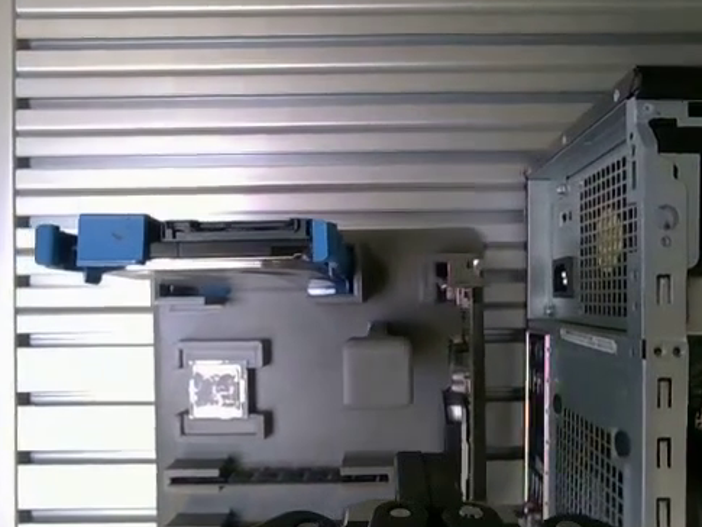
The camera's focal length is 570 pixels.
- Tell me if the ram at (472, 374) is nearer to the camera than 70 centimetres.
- yes
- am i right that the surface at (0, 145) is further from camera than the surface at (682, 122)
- yes
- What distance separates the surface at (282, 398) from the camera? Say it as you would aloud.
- thirty-seven centimetres
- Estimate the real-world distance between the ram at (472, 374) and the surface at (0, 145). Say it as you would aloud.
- thirty-five centimetres
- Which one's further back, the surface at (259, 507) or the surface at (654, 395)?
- the surface at (259, 507)
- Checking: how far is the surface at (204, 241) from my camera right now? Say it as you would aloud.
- twenty-three centimetres
